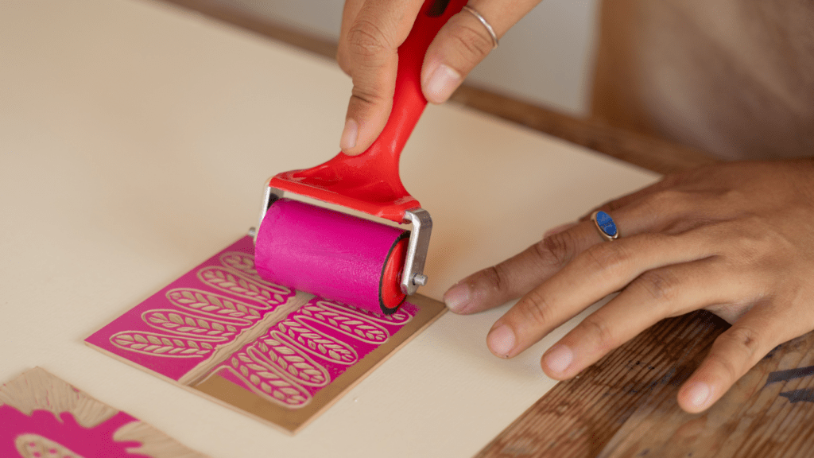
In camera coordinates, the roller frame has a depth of 16.0 in.
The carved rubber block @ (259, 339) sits 16.3 in from the camera.
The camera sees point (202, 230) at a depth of 19.1 in.
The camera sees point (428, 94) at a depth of 17.5 in.
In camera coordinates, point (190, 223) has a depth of 19.3 in.
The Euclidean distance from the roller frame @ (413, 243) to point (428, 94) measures 2.8 in.
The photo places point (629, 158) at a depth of 22.2 in.
